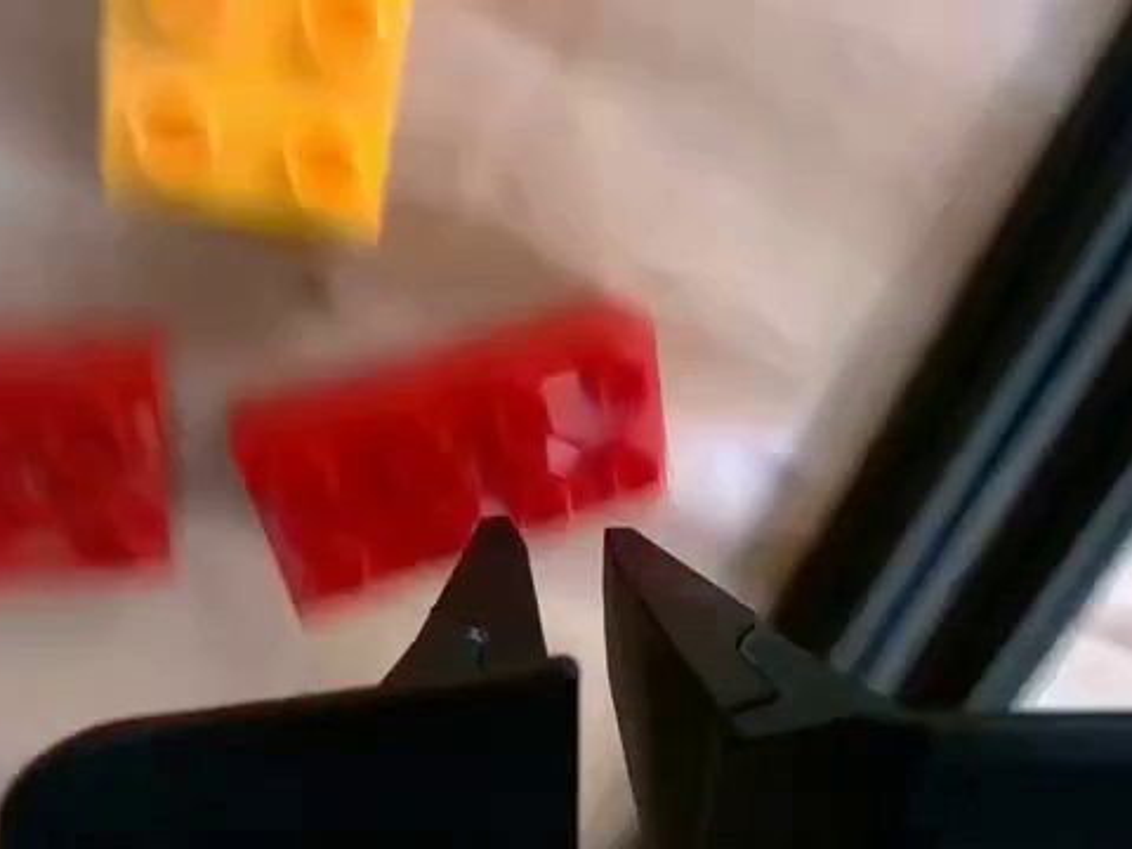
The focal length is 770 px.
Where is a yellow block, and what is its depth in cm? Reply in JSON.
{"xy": [258, 102], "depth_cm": 8.8}
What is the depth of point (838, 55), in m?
0.14
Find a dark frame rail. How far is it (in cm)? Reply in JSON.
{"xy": [1060, 354], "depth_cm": 15.9}
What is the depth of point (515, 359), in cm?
12.5
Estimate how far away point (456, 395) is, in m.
0.12
